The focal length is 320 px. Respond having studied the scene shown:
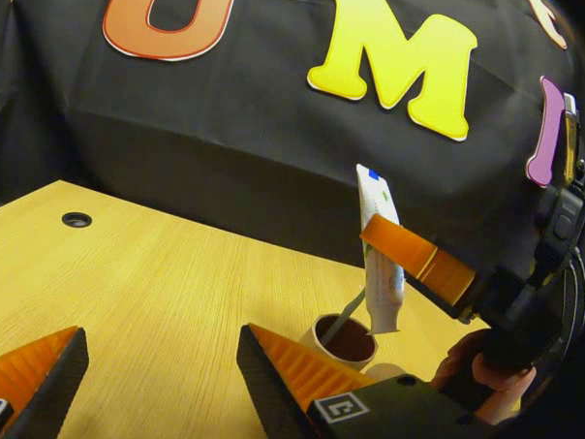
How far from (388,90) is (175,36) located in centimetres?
40.7

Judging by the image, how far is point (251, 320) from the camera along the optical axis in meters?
0.354

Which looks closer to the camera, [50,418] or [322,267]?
[50,418]

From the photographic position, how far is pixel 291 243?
0.585m

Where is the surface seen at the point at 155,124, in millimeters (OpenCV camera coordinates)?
(-229, -190, 470)

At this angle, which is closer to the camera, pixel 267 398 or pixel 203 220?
pixel 267 398

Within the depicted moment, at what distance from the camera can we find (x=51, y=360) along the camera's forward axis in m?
0.084

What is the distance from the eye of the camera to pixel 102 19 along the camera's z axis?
393 mm

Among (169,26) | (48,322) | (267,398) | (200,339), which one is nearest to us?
(267,398)

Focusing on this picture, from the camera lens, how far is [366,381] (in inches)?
4.15

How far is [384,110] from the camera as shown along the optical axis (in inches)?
20.48

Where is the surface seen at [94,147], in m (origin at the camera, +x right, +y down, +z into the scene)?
(-0.359, -0.155, 0.467)

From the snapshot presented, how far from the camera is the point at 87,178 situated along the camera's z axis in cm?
49.5

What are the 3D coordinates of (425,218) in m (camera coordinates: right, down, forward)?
(0.277, 0.002, 0.585)

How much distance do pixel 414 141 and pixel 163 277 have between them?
502 millimetres

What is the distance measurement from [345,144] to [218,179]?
0.237 m

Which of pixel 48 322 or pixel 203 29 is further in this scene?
pixel 203 29

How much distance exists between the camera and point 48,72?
0.382 m

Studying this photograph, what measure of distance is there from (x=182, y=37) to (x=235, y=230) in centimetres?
42.3

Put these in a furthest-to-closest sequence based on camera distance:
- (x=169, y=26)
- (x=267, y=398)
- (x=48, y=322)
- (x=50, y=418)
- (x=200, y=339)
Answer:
1. (x=169, y=26)
2. (x=200, y=339)
3. (x=48, y=322)
4. (x=267, y=398)
5. (x=50, y=418)

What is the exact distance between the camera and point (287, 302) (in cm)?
41.8

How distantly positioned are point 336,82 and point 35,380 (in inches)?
22.67

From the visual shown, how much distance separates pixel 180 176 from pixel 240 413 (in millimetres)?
437
